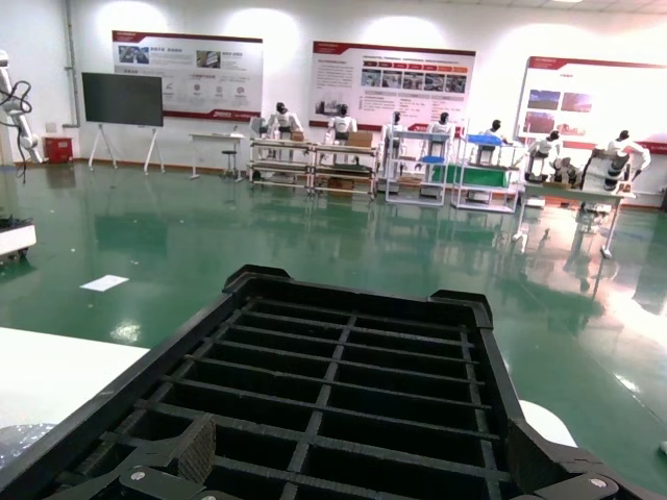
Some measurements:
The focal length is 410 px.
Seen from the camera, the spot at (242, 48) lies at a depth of 20.8 ft.
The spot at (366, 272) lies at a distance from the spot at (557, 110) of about 15.8 ft.
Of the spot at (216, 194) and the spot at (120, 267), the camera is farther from the spot at (216, 194).
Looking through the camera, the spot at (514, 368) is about 6.9 ft away.
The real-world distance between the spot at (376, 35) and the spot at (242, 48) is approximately 6.9 ft.
